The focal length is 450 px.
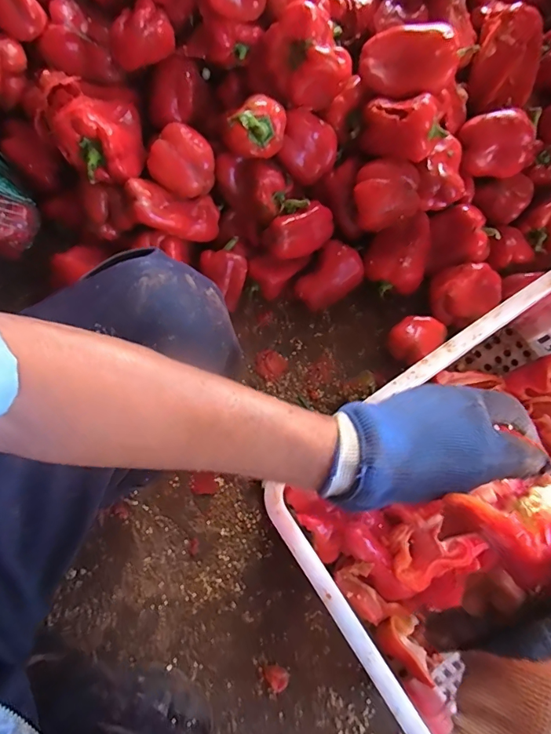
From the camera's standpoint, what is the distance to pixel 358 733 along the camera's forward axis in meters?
0.57

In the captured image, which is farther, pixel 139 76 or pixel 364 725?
pixel 139 76

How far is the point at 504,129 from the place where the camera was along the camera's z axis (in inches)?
26.01

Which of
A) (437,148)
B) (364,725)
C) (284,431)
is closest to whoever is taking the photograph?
(284,431)

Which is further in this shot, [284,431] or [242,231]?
[242,231]

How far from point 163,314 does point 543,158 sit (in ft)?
2.43

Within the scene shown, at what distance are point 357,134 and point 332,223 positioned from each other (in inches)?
5.00

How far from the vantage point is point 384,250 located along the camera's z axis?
0.68 m

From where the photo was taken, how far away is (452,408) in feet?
0.89

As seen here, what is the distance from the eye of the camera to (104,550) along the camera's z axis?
2.097 feet

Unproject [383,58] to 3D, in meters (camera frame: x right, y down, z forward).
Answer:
(0.146, -0.418, 0.603)

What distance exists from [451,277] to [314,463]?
1.725ft

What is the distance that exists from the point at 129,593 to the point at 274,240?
0.54 meters

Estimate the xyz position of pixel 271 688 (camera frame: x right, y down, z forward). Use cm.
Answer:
(-0.6, 42.7, 59.2)

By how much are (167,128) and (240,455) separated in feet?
1.65

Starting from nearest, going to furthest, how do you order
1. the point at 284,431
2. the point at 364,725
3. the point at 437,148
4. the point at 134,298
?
the point at 284,431, the point at 134,298, the point at 364,725, the point at 437,148

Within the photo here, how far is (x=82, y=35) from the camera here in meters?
0.65

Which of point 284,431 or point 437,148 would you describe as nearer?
point 284,431

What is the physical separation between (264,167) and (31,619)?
1.925 ft

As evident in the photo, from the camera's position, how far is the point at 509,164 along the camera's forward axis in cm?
68.3

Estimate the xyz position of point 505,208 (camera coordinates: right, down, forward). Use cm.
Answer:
(36.6, -25.3, 71.0)

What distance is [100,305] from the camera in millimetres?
308

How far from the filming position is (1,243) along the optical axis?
0.64 metres
